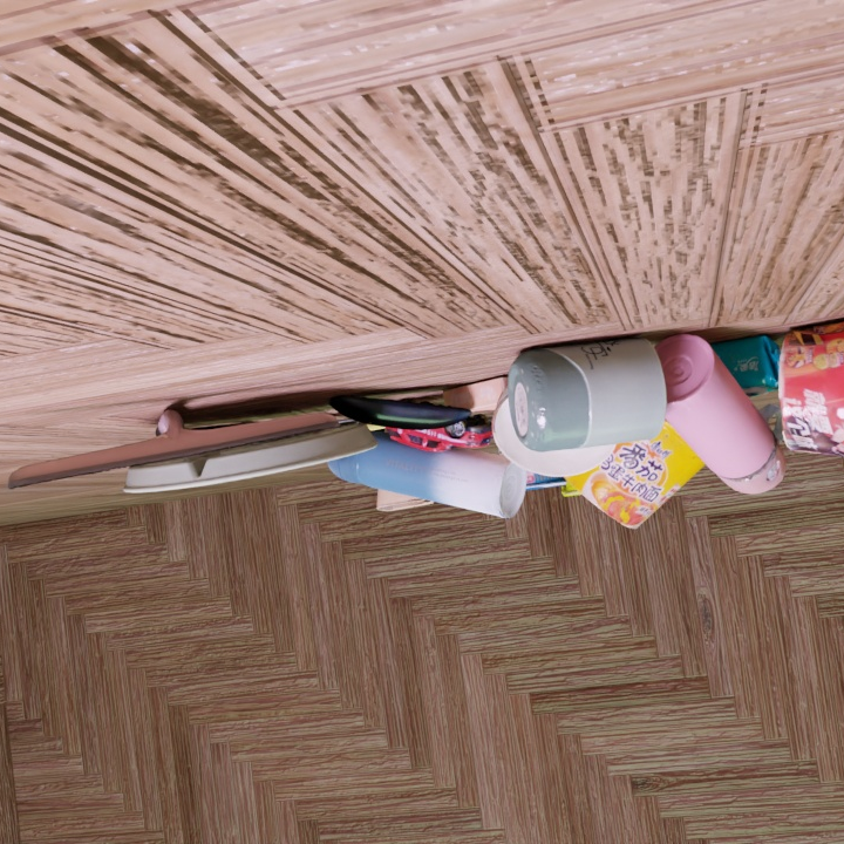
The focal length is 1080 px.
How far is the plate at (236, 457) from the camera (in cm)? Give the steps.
Edges: (124, 488), (373, 435)
Real size across the line of sight ≈ 23.0 cm
Size in pixels = √((373 - 124)² + (488 - 435)²) = 255 px
Distance from the camera = focal length × real size / size in pixels = 1080 × 23.0 / 255 = 97.4 cm
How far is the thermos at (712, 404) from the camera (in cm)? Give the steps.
Edges: (659, 341), (769, 491)
Real size across the line of sight ≈ 16.0 cm
Size in pixels = √((769 - 659)² + (491 - 341)²) = 186 px
Distance from the camera = focal length × real size / size in pixels = 1080 × 16.0 / 186 = 92.9 cm
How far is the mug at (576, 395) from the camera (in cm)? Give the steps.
Edges: (507, 406), (666, 389)
Real size across the line of sight ≈ 12.7 cm
Size in pixels = √((666 - 507)² + (406 - 389)²) = 160 px
Distance from the camera = focal length × real size / size in pixels = 1080 × 12.7 / 160 = 85.7 cm
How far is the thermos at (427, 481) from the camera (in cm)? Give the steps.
Edges: (330, 461), (522, 504)
Real size across the line of sight ≈ 20.9 cm
Size in pixels = √((522 - 330)² + (504 - 461)²) = 197 px
Distance from the camera = focal length × real size / size in pixels = 1080 × 20.9 / 197 = 114.6 cm
